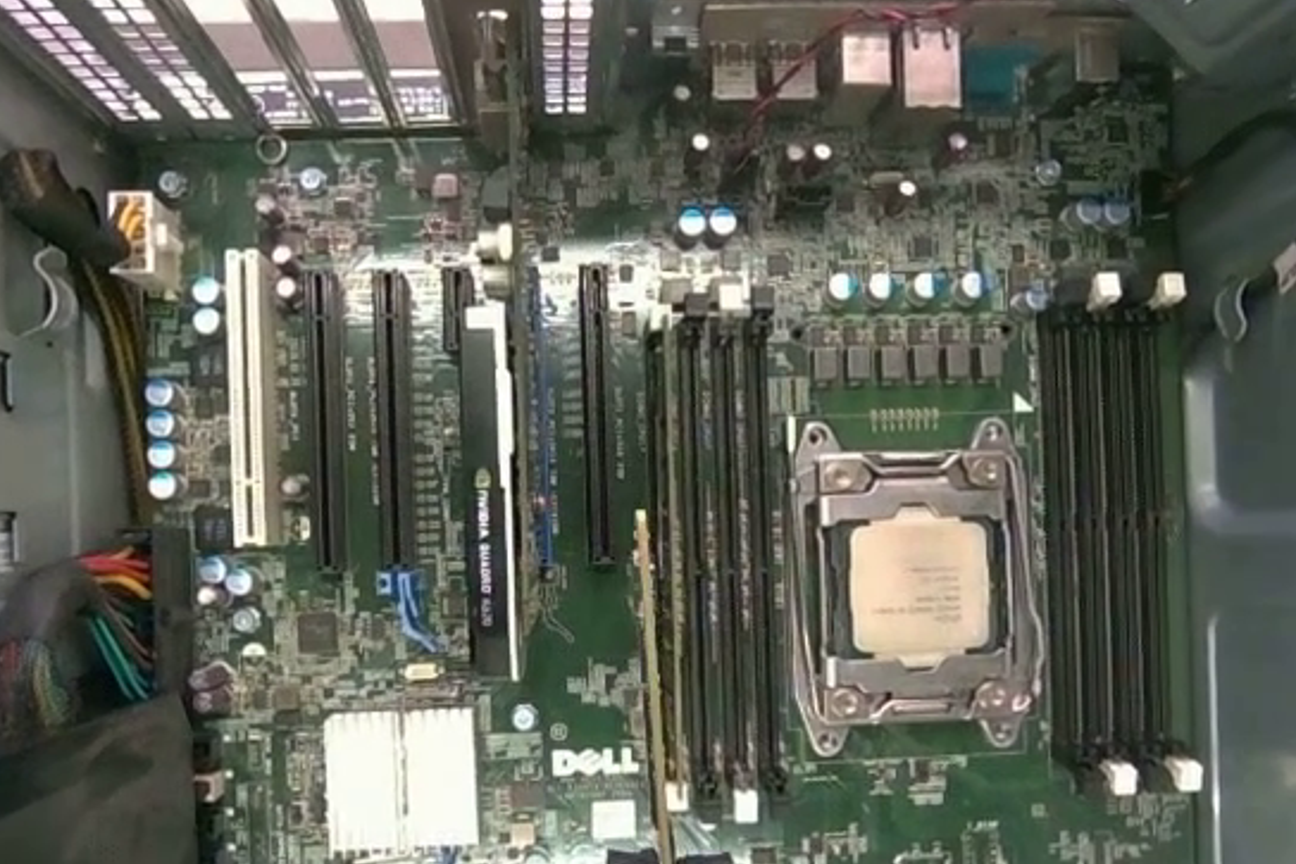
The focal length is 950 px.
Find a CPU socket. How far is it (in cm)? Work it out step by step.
Location: (911, 589)
Opposite edges: (906, 453), (920, 721)
Span in pixels = sqrt((920 - 906)**2 + (721 - 453)**2) = 268 px
True span ~ 8.3 cm
Depth = focal length * true span / span in pixels = 950 * 8.3 / 268 = 29.4 cm
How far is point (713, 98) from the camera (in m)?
0.276
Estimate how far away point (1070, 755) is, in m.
0.289
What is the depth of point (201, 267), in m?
0.282
